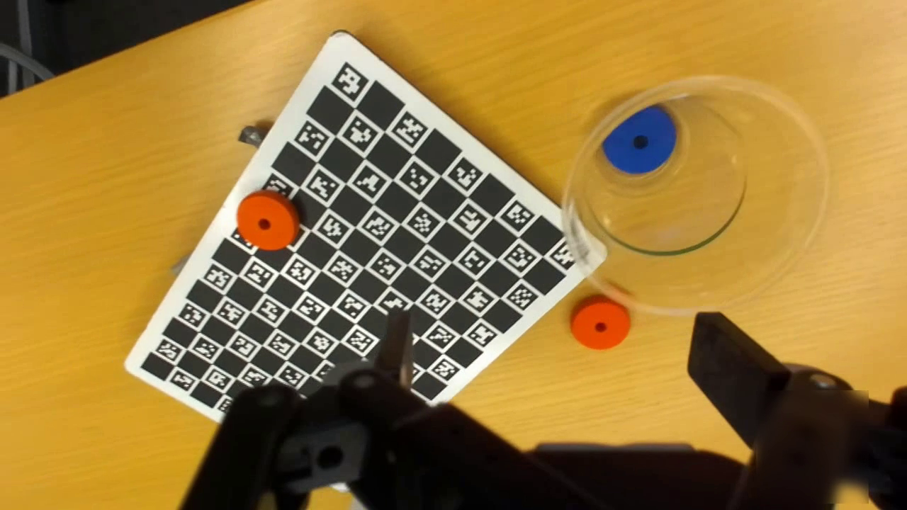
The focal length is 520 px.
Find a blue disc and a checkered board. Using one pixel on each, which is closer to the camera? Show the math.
Blue disc: pixel (640, 142), depth: about 28.3 cm
Checkered board: pixel (433, 238), depth: about 31.9 cm
Comparison: 28.3 < 31.9
Closer: blue disc
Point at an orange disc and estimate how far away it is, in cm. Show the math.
Pixel: (266, 213)
Opposite edges: (237, 219), (299, 219)
Apparent size = 299 - 237 = 62 px
Real size: about 3.8 cm
Distance = focal length * real size / apparent size = 520 * 3.8 / 62 = 31.9 cm
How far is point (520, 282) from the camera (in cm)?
32.9
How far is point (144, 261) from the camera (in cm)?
36.8
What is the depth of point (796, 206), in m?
0.299
